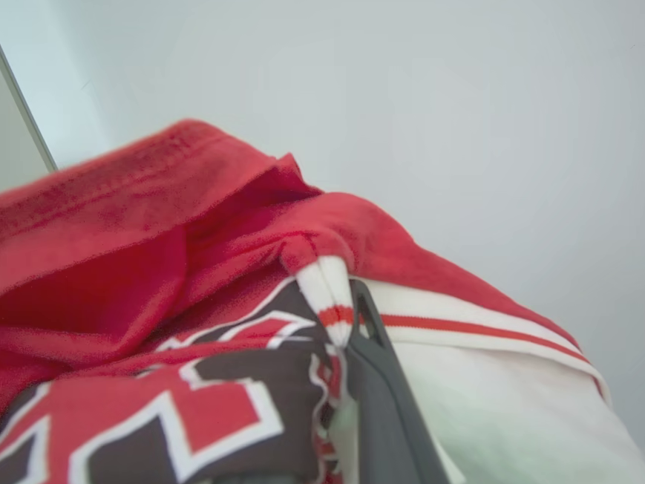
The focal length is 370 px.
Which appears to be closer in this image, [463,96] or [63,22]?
[463,96]

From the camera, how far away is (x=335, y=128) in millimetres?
526

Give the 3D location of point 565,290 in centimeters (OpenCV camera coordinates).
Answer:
(31.3, 6.2, 44.5)

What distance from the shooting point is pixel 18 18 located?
0.63 meters

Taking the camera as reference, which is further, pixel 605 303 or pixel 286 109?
pixel 286 109

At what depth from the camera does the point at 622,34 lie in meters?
0.33

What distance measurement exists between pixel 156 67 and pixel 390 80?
43.9 centimetres

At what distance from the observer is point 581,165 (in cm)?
38.7

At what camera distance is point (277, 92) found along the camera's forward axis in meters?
0.55

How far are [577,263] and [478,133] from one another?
20.2 centimetres

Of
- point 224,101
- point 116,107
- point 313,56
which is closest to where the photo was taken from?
point 313,56

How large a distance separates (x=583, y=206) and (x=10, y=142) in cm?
81.5

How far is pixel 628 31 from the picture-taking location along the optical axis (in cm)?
32.6

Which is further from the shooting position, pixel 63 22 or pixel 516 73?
pixel 63 22

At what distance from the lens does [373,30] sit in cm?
44.8

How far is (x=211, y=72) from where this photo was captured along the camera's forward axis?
23.68 inches

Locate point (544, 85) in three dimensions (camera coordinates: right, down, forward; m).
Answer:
(0.234, -0.166, 0.378)

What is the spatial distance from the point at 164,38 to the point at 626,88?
2.152 feet

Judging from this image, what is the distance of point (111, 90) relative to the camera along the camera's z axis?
0.74 m

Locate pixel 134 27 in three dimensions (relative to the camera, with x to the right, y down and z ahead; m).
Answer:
(-0.326, -0.370, 0.647)

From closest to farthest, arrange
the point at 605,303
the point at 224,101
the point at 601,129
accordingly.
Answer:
1. the point at 601,129
2. the point at 605,303
3. the point at 224,101

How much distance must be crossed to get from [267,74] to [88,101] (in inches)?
16.35

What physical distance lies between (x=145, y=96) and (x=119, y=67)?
0.07 m
